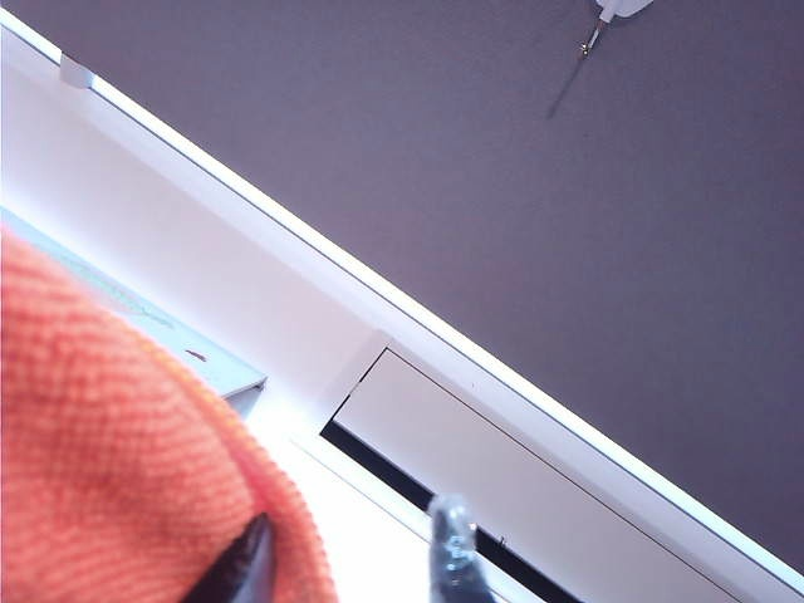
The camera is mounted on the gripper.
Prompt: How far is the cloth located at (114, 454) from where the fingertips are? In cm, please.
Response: 4.1 cm.

